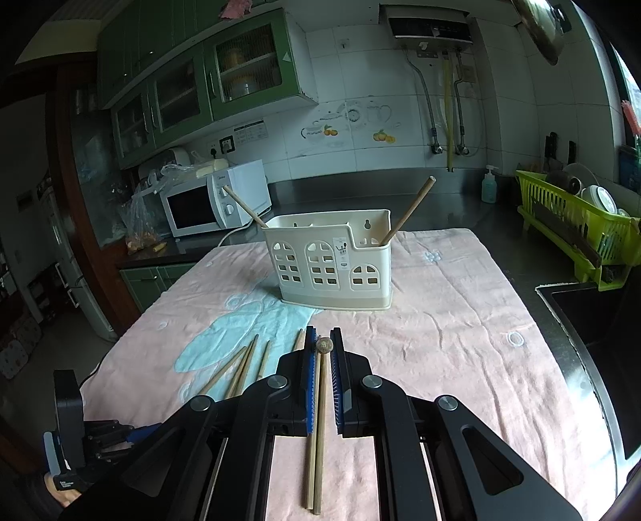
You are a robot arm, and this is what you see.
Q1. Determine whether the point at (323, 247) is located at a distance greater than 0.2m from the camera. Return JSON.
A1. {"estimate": true}

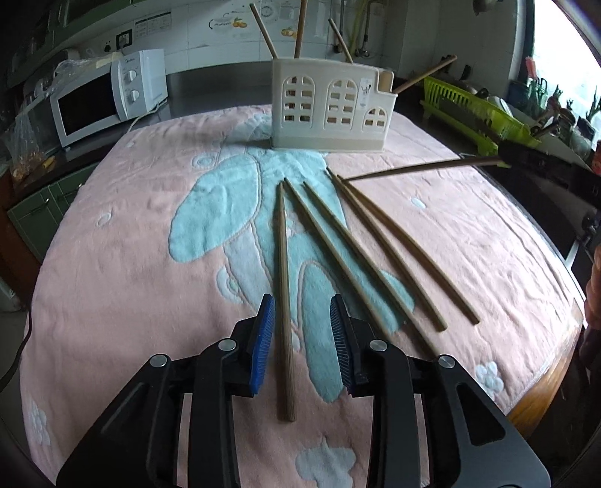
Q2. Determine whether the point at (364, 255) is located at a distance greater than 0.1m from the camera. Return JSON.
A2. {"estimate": true}

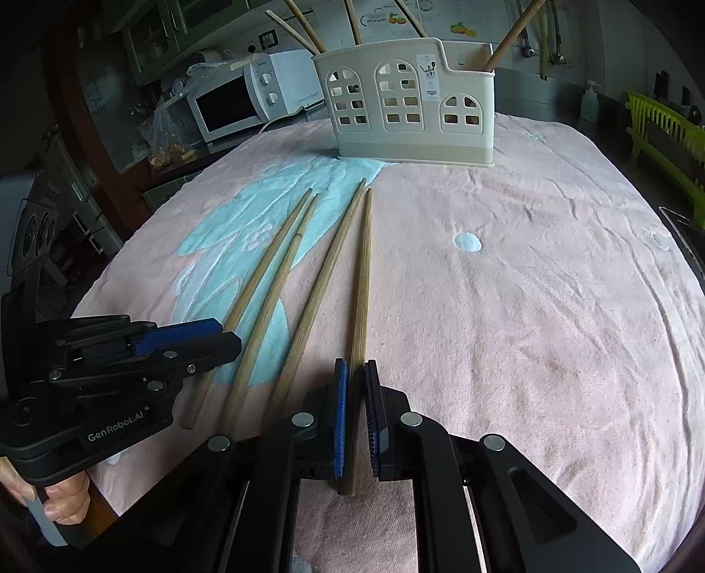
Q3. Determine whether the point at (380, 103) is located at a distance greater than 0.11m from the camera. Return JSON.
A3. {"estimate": true}

